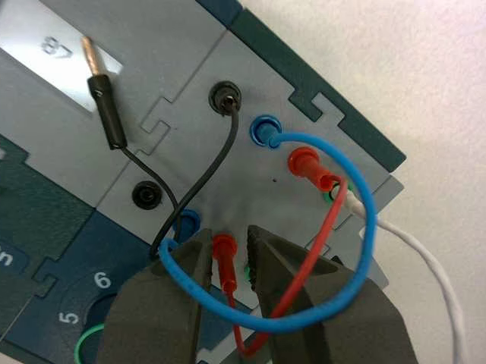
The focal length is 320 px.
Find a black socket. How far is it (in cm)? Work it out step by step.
Pixel: (147, 191)
Opposite edges: (132, 191), (161, 198)
Apparent size = sqrt((161 - 132)^2 + (198 - 191)^2) = 30 px
True size: about 1.4 cm
Distance from the camera = focal length * true size / apparent size = 320 * 1.4 / 30 = 14.9 cm
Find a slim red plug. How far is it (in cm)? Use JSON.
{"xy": [225, 246], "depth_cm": 15.6}
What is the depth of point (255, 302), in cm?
17.5
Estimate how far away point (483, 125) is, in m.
0.235
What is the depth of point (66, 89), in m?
0.136
